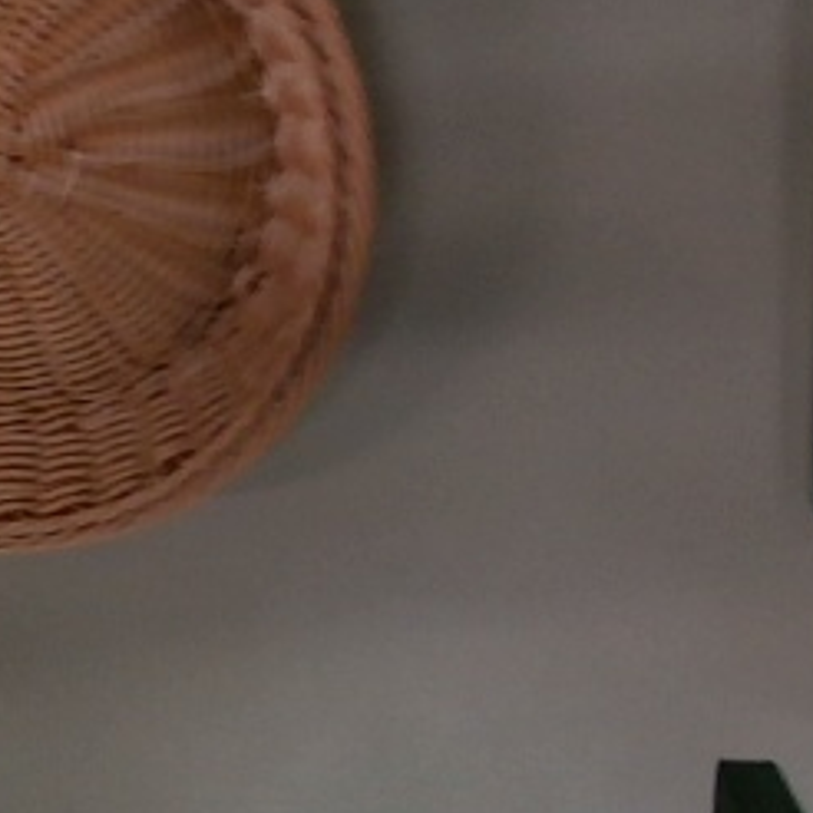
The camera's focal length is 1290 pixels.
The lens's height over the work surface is 18.1 inches.
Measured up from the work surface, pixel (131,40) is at 0.6 inches.
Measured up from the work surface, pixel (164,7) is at 0.6 inches.
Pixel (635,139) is 0.0 inches above the work surface.
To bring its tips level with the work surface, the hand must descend 13.2 inches.
